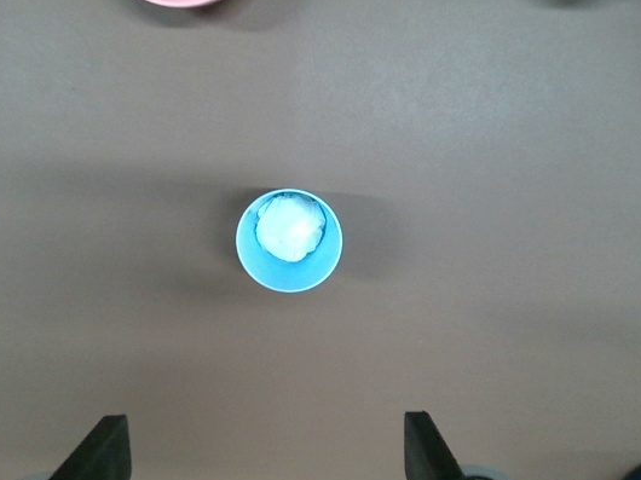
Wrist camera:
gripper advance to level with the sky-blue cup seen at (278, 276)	21 cm
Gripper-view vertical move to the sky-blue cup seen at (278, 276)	Up
